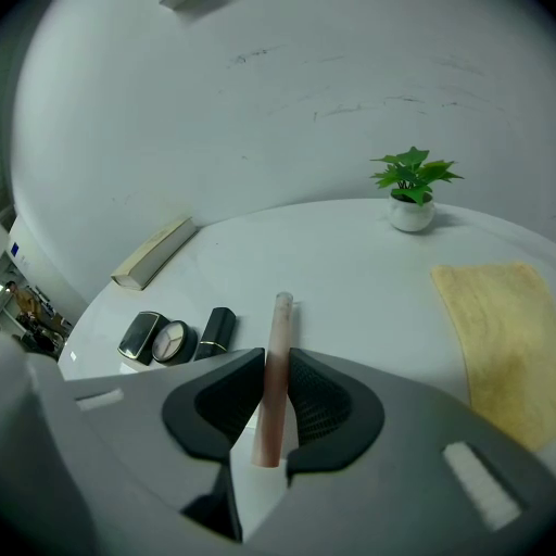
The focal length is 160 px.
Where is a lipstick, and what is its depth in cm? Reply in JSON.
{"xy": [217, 330], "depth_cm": 13.3}
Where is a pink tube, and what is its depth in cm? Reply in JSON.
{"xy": [278, 348], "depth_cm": 11.6}
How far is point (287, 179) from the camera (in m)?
0.318
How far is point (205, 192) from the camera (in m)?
0.359
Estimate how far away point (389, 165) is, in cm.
15.9
